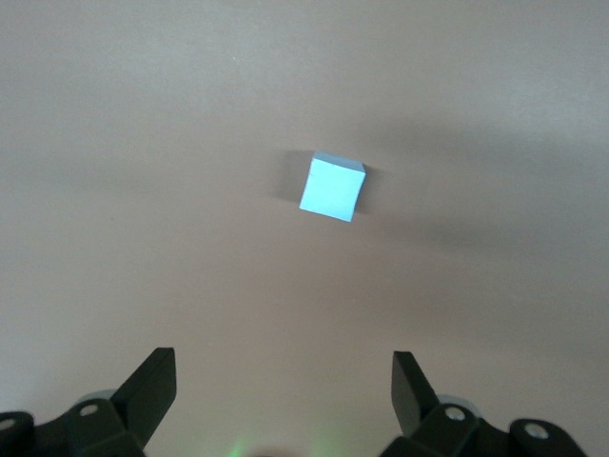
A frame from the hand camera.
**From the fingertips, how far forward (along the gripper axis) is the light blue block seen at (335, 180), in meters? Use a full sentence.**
Only counting the approach direction, the light blue block seen at (335, 180) is forward of the fingertip plane by 0.249 meters.

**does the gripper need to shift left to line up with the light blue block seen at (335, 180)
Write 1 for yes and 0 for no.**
0

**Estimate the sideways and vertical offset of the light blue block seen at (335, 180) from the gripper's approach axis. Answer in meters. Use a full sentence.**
In the gripper's frame, pointing the fingers straight at the light blue block seen at (335, 180) calls for a shift of 0.040 meters right and 0.098 meters up.

